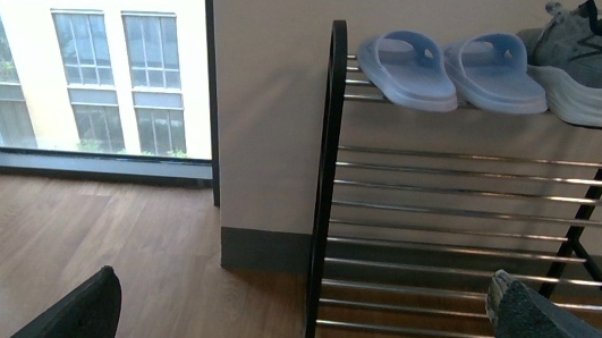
In image pixel coordinates, with x growing rightward, does the pale blue slide seen at (401, 61) have a smaller x value than the grey knit sneaker seen at (581, 44)?

yes

Claim one: the pale blue slide seen at (401, 61) sits left of the grey knit sneaker seen at (581, 44). Claim two: the pale blue slide seen at (401, 61) sits right of the grey knit sneaker seen at (581, 44). Which claim is true, the second claim or the first claim?

the first claim

